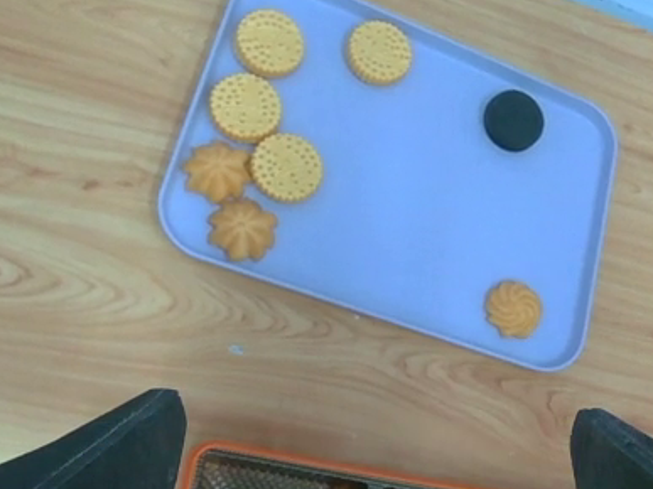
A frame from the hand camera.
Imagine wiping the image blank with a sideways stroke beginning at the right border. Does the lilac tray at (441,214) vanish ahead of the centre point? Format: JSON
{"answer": "yes"}
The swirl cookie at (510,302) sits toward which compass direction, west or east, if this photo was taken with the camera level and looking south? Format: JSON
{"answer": "west"}
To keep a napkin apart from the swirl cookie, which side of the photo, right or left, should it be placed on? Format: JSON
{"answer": "left"}
